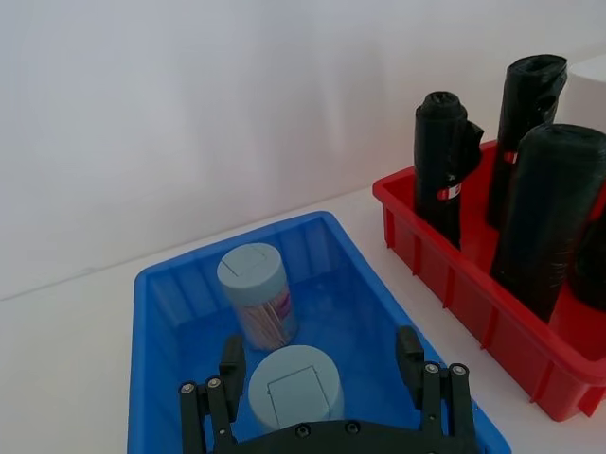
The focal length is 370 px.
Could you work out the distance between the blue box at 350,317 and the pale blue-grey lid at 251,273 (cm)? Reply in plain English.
Straight-line distance, the blue box at 350,317 to the pale blue-grey lid at 251,273: 10.3 centimeters.

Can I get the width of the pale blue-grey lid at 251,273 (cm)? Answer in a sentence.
The pale blue-grey lid at 251,273 has a width of 4.5 centimeters.

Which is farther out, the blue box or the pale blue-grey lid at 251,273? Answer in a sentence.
As for the blue box and the pale blue-grey lid at 251,273, the farther away is the blue box.

